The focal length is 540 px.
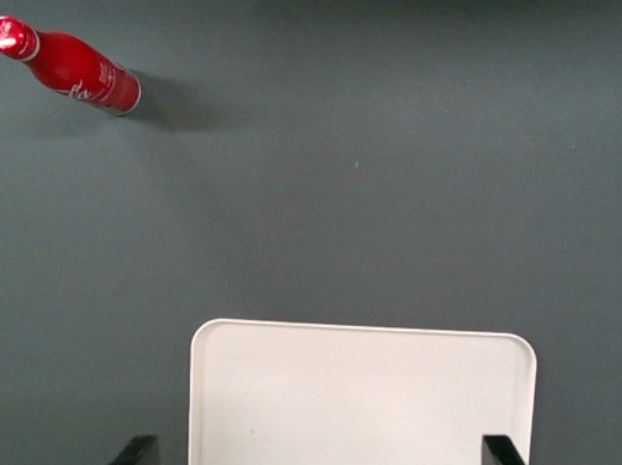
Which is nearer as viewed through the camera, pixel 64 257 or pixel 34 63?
pixel 34 63

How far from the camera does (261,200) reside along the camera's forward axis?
59.7 centimetres

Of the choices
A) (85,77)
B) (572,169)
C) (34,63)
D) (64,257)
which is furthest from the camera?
(64,257)

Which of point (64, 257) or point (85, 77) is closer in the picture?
point (85, 77)

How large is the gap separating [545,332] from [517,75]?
0.283m

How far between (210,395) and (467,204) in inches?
13.85

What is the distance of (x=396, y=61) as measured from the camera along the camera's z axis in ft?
1.923

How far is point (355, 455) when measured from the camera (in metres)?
0.586

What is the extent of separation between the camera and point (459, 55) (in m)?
0.582

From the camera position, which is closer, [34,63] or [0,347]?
[34,63]

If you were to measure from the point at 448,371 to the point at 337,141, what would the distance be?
0.280 metres

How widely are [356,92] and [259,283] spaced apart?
9.15 inches

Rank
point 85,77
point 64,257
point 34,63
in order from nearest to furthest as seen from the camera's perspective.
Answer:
point 34,63
point 85,77
point 64,257

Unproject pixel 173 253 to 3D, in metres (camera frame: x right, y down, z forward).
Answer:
(-0.149, 0.024, 0.604)

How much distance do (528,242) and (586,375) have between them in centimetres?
16.3

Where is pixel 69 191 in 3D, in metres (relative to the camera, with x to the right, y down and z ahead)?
(-0.262, -0.044, 0.612)

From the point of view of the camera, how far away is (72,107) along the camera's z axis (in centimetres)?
61.1

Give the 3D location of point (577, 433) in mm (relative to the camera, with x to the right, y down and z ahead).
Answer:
(297, 225, 573)

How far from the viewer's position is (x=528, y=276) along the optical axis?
57.7 cm

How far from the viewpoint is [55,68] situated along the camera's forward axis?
18.32 inches

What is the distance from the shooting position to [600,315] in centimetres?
57.1

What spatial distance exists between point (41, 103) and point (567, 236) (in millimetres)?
591

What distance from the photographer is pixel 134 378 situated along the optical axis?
1.994 ft
